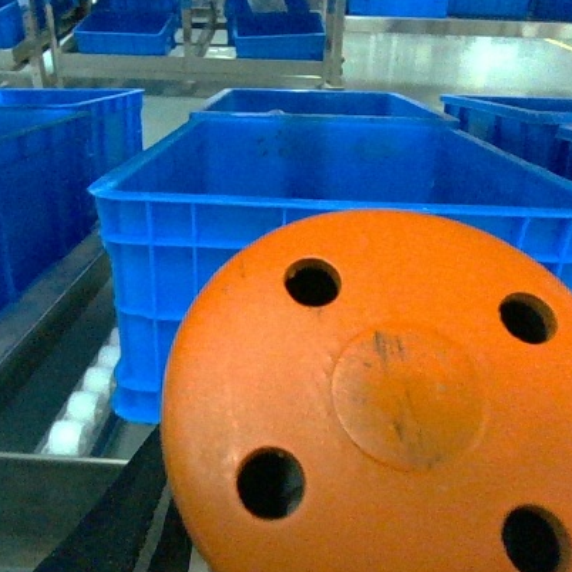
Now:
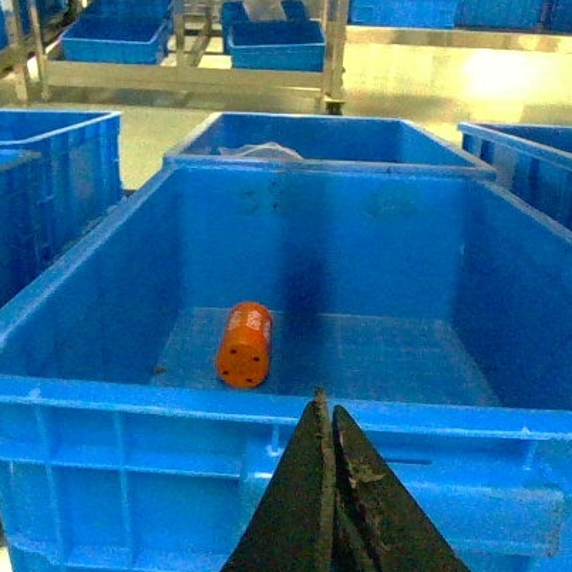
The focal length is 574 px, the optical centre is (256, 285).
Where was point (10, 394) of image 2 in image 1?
[133, 197]
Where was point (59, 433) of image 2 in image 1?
[157, 226]
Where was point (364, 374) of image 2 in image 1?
hidden
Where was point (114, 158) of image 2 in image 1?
[137, 129]
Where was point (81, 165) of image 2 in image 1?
[113, 132]
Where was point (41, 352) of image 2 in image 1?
hidden
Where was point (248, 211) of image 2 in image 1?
[258, 155]
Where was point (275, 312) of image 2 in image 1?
hidden
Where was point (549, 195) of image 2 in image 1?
[509, 145]
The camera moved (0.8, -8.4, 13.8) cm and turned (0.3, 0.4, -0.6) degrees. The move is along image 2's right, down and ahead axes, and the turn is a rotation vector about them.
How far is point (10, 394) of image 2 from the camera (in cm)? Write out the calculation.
Match in image 1: (133, 197)
Lens distortion: small
Corrected for the turn = (133, 197) rotated by (-0.3, -0.4, 0.6) degrees = (130, 199)
Disparity in y = 199 − 394 = -195 px
Pixels from centre = 199 − 285 = -86 px
Depth = (focal length × move down − pixels from centre × move ahead) ÷ disparity = (574 × (-8.4) − (-86) × 13.8) ÷ (-195) = (-4821.6 − (-1186.8)) ÷ (-195) = -3634.8 ÷ (-195) = 18.6 cm
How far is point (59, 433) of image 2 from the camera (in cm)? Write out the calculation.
Match in image 1: (157, 226)
Lens distortion: small
Corrected for the turn = (157, 226) rotated by (-0.3, -0.4, 0.6) degrees = (154, 228)
Disparity in y = 228 − 433 = -205 px
Pixels from centre = 228 − 285 = -57 px
Depth = (focal length × move down − pixels from centre × move ahead) ÷ disparity = (574 × (-8.4) − (-57) × 13.8) ÷ (-205) = (-4821.6 − (-786.6)) ÷ (-205) = -4035 ÷ (-205) = 19.7 cm
